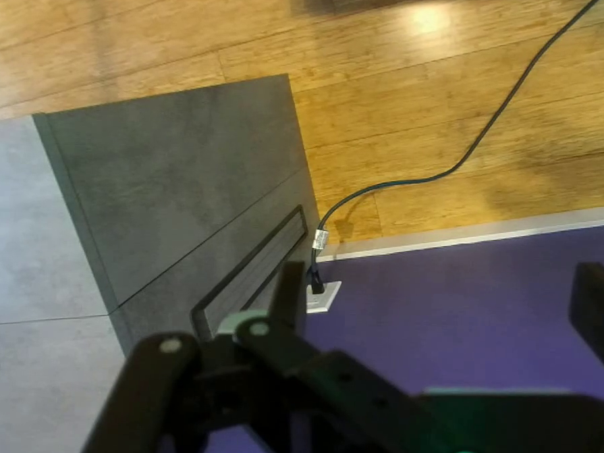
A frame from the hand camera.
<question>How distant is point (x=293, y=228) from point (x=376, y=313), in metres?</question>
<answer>0.229 metres</answer>
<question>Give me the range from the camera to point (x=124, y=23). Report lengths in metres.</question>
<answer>1.052 metres</answer>
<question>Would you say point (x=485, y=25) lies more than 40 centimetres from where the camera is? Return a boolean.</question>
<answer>true</answer>
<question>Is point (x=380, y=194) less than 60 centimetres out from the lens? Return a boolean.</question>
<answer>false</answer>
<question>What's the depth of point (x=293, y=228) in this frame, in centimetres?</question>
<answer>93.4 centimetres</answer>
